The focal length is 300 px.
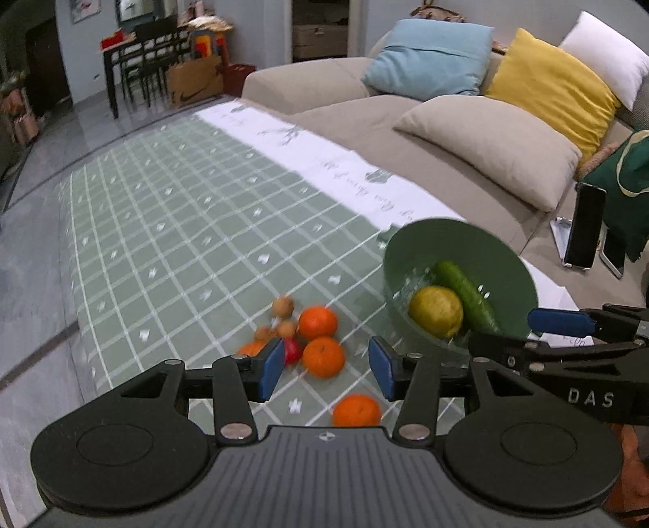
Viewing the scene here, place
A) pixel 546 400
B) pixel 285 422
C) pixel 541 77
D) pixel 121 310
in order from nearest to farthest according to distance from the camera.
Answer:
pixel 546 400 < pixel 285 422 < pixel 121 310 < pixel 541 77

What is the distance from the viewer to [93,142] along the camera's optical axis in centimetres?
178.0

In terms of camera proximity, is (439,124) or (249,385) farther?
(439,124)

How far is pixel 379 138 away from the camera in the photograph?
68.7 centimetres

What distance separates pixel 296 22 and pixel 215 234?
152.90 inches

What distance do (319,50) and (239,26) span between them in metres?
1.208

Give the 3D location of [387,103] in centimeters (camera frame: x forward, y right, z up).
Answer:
(87.5, 20.1, 55.2)

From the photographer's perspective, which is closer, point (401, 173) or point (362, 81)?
point (401, 173)

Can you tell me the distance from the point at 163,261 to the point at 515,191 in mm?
674

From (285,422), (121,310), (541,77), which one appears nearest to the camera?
(285,422)

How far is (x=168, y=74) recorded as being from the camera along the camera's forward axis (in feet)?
6.232

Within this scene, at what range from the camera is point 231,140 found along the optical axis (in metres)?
0.678

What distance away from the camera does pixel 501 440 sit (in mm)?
50

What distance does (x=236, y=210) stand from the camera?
0.492 meters

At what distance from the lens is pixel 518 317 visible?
0.312 meters

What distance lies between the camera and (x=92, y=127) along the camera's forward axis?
6.742 ft

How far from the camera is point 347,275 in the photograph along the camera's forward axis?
409 mm

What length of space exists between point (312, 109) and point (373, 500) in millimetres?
996

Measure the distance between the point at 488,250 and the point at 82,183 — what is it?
0.909 metres

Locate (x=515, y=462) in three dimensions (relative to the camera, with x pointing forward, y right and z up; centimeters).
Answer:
(4.3, 3.8, -3.9)

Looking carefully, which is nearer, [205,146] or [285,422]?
[285,422]

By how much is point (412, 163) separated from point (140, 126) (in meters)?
2.269

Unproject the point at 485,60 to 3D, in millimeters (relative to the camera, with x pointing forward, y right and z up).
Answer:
(772, 570, 752)
